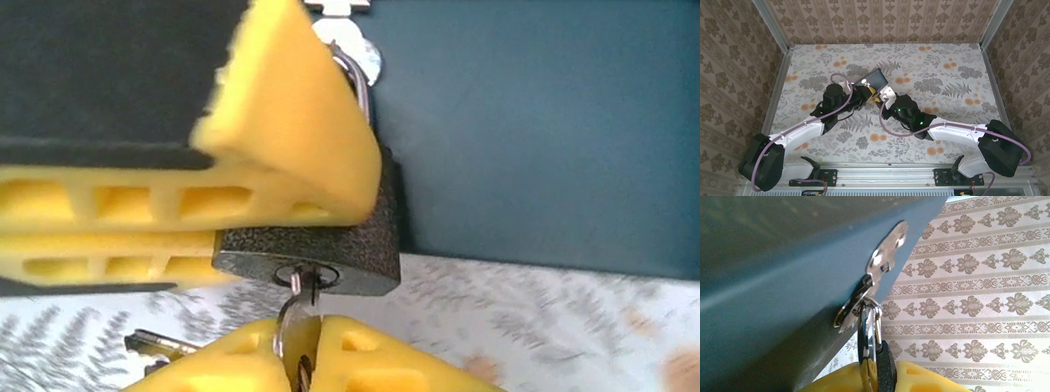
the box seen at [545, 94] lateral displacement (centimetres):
5.2 right
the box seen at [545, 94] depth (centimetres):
11.1
